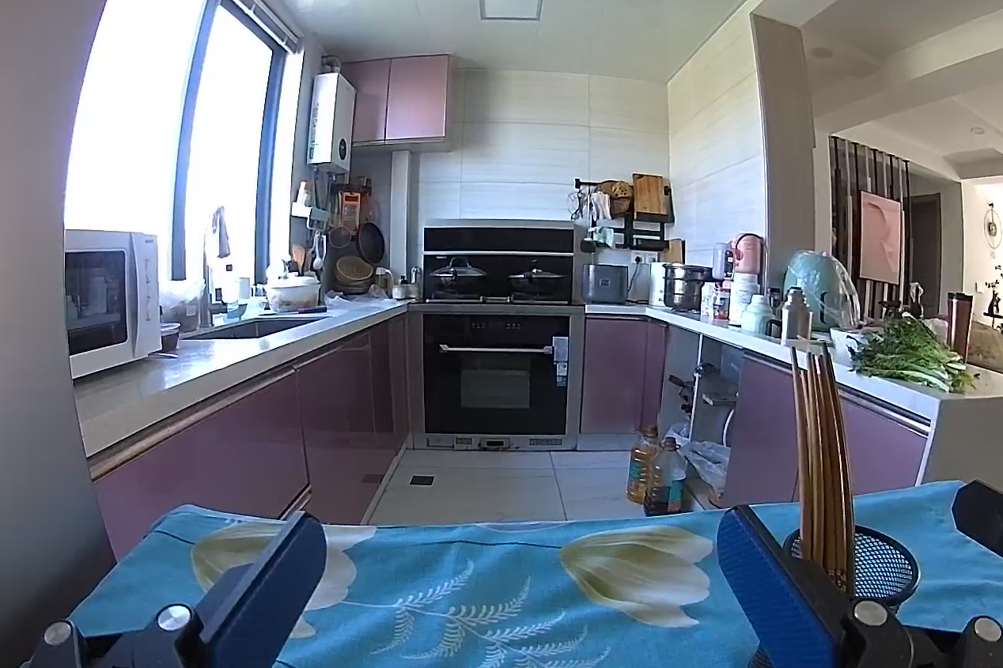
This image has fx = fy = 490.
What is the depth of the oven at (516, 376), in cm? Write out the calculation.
Actual size ≈ 87.7 cm
Edge pixels: (411, 376), (581, 377)
Apparent size = sqrt((581 - 411)^2 + (377 - 376)^2) = 170 px
Distance = focal length * actual size / apparent size = 490 * 87.7 / 170 = 252.8 cm
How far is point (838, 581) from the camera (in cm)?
22.1
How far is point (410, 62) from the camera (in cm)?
240.1
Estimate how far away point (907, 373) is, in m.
0.74
